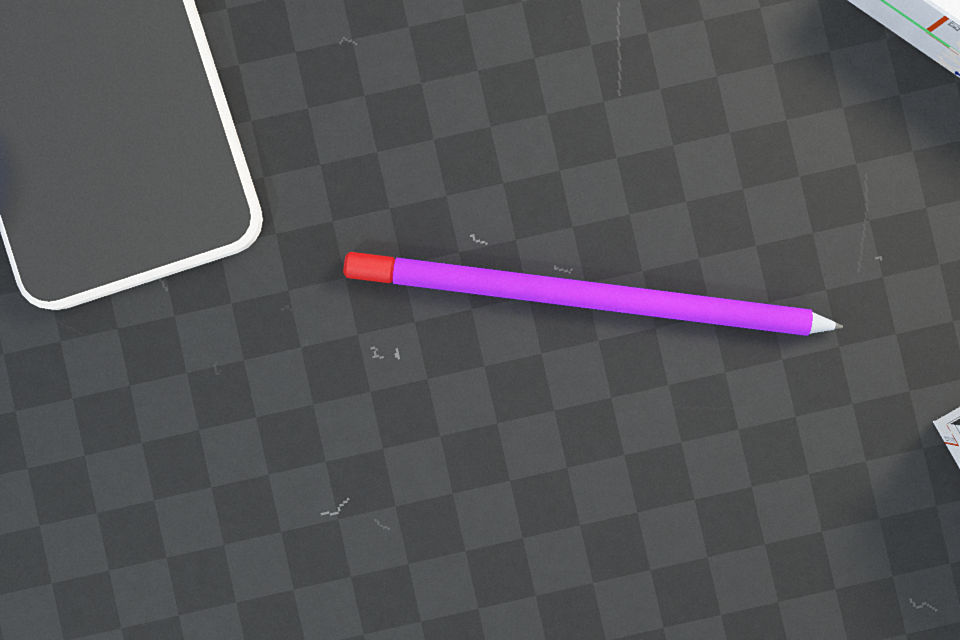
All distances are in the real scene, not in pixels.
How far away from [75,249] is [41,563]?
0.306 ft

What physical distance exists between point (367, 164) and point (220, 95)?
47mm

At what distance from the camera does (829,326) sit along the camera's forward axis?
0.33 m

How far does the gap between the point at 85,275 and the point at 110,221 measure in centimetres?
1.7

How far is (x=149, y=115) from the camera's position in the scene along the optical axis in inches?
12.99

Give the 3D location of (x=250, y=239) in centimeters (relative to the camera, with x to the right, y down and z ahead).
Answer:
(-6.7, -2.3, 33.0)

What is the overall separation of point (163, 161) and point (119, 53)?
0.03 meters

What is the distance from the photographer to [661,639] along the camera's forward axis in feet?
1.09

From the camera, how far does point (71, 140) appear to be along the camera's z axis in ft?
1.08

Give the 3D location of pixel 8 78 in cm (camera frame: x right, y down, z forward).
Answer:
(-13.7, -7.0, 33.0)

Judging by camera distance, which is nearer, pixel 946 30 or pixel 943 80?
pixel 946 30

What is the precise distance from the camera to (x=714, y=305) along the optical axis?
0.33m

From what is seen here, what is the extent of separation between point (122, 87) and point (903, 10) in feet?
0.74

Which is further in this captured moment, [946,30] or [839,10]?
[839,10]

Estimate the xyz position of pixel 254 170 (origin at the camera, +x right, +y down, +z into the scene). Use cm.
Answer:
(-6.7, -4.5, 33.8)

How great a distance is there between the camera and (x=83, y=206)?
1.080 feet

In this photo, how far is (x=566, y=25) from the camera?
339mm

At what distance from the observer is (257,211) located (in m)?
0.33

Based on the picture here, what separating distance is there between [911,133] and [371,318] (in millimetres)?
170

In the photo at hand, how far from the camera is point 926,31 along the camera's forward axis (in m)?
0.33
